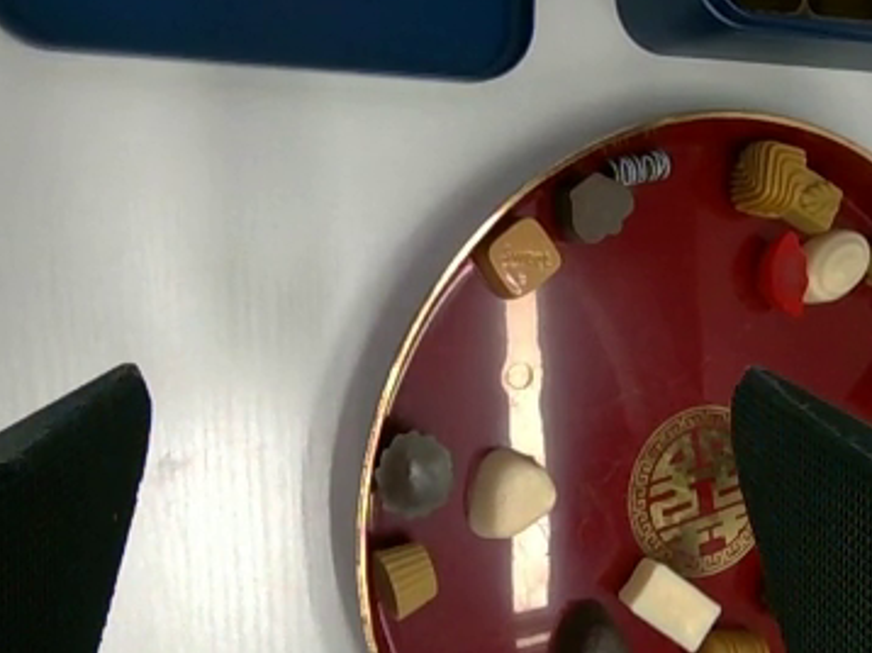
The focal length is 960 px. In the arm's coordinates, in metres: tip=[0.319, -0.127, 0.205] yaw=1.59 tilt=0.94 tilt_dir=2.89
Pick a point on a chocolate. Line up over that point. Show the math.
Chocolate: pixel (512, 493)
Going straight down, the gripper lands at: (254, 340)
Offset right in the image ≈ 0.089 m
Offset up in the image ≈ -0.056 m
Image right, in the arm's axes = (cos(yaw), sin(yaw)) = (cos(1.59), sin(1.59)) = (-0.019, 1.000)
Image up, in the arm's axes = (-sin(yaw), cos(yaw)) = (-1.000, -0.019)
Move = offset right · image right + offset up · image up = 0.089 · (-0.019, 1.000) + (-0.056) · (-1.000, -0.019) = (0.054, 0.090) m
New position = tip + move = (0.319, -0.127) + (0.054, 0.090) = (0.373, -0.037) m
Distance to move = √(0.054² + 0.090²) = 0.105 m
Lined up to begin with (within 0.02 m)? 0.105 ≥ 0.02, so no
